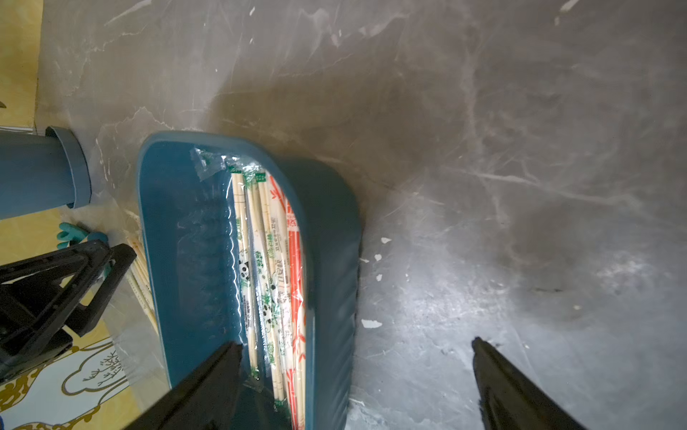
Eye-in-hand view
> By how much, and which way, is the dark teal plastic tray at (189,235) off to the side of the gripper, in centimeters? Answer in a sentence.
The sideways correction needed to align the end effector with the dark teal plastic tray at (189,235) is 13.0 cm left.
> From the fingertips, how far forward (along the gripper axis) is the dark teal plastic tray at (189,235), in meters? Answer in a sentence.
Depth-wise, along the approach, the dark teal plastic tray at (189,235) lies in front of the fingers by 0.106 m.
